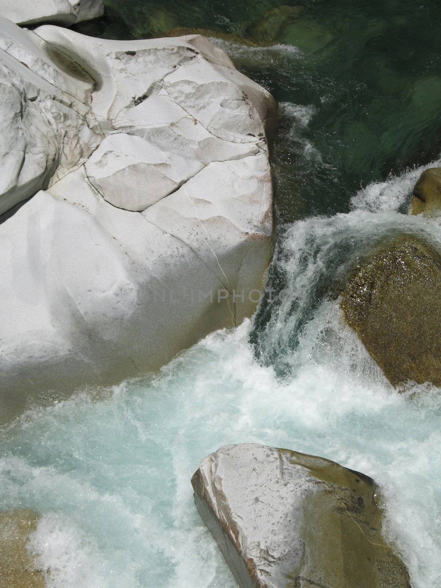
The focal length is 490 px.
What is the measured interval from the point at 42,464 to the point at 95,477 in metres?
0.43

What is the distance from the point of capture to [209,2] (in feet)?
24.6

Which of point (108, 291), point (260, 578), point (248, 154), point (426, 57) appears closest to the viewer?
point (260, 578)

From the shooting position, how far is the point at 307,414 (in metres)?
4.09

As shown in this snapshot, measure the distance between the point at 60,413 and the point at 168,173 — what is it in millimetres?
2325

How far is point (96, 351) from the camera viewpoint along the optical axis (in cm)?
407

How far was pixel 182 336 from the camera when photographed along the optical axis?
4.39m

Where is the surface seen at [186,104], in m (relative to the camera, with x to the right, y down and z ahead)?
(-0.35, -1.93, 4.98)

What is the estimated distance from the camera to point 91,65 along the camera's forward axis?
200 inches

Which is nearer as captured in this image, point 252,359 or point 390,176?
point 252,359

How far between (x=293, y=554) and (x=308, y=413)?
51.8 inches

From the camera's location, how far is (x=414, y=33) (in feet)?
23.0

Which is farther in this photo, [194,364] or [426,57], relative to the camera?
[426,57]

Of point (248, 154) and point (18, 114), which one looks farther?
point (248, 154)

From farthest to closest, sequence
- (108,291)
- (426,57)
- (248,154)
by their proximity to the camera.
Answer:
(426,57), (248,154), (108,291)

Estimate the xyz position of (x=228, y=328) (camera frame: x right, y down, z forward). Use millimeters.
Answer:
(78, 322, 4586)

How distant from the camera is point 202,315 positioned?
4.43 metres

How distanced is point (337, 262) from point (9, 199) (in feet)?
9.61

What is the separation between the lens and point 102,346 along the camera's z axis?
13.4 feet

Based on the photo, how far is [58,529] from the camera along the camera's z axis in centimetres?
342

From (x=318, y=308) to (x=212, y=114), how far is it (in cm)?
224

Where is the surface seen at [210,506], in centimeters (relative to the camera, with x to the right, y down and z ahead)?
(-7, 140, 323)

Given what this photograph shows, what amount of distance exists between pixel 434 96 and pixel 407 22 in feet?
5.91
